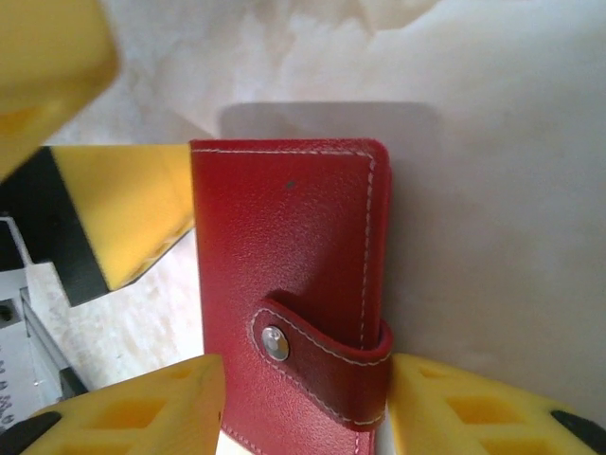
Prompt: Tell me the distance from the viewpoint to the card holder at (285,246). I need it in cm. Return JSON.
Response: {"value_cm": 9.5}

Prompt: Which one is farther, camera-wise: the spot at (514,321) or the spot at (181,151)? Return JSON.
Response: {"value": "spot at (181,151)"}

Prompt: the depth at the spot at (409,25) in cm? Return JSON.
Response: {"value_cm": 8.3}

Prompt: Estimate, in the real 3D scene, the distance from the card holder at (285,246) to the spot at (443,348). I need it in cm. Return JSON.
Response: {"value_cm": 4.6}

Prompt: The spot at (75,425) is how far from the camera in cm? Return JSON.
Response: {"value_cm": 6.1}

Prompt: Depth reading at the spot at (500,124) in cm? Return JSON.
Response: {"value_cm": 7.4}

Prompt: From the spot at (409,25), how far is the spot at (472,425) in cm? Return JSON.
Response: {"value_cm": 8.1}

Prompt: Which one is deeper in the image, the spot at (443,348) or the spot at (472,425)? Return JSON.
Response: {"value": "spot at (443,348)"}

